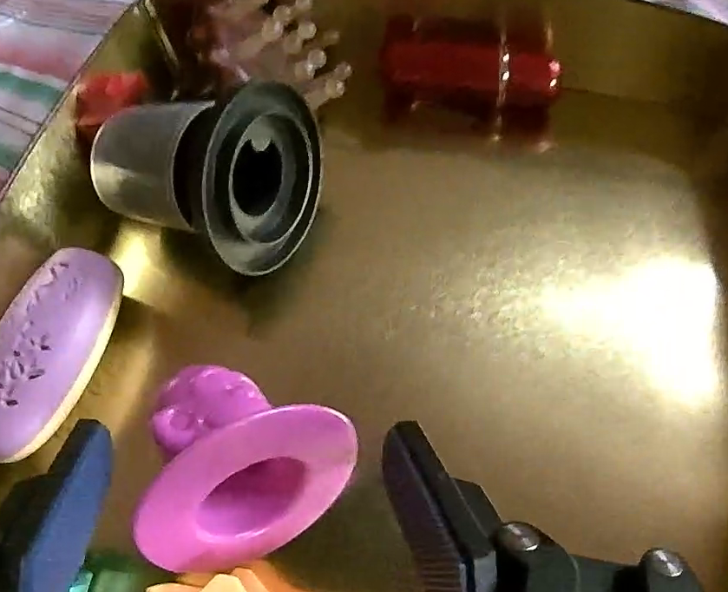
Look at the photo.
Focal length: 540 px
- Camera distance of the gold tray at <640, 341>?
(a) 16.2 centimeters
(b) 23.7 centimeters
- a
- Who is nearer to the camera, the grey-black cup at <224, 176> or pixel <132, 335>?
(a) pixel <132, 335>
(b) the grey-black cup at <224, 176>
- b
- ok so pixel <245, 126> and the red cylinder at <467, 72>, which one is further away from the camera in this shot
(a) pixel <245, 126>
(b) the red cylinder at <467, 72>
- b
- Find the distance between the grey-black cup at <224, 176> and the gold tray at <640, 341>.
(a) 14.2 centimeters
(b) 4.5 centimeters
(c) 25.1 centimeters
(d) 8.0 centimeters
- a
